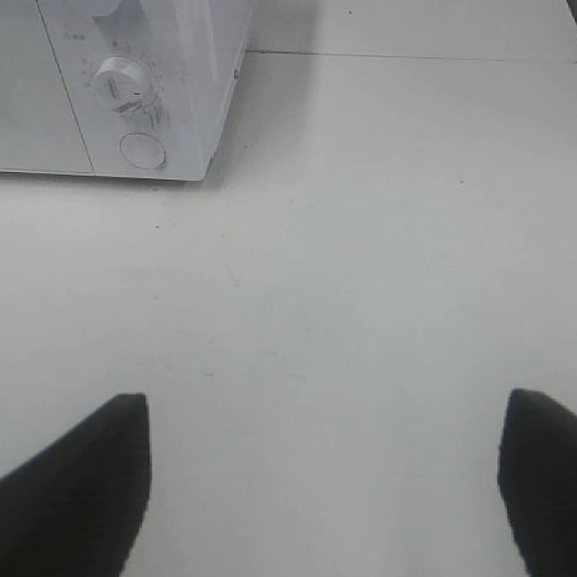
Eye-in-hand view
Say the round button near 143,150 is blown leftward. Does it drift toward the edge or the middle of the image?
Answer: the edge
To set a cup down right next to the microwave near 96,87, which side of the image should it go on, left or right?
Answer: left
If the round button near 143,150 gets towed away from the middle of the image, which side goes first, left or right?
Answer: left
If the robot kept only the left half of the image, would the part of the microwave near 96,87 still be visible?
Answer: yes
